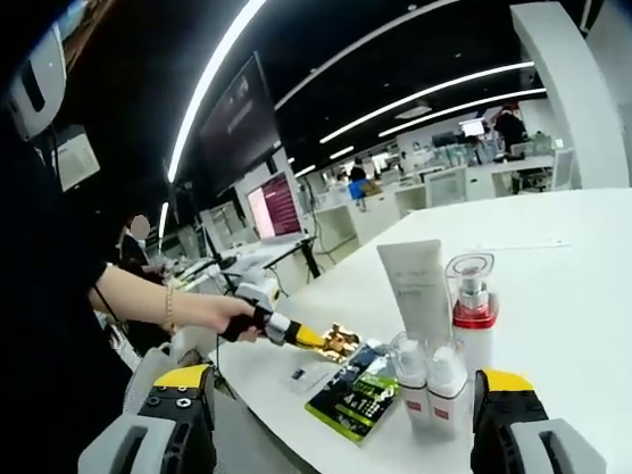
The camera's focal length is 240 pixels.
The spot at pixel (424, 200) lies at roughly 246.6 cm from the camera.
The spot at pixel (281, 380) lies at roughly 34.9 cm from the camera.
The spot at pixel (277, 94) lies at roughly 324.6 cm from the camera.
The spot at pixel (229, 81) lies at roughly 236.9 cm from the camera.
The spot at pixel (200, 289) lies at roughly 169.3 cm from the camera.
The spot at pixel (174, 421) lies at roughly 5.3 cm from the camera.
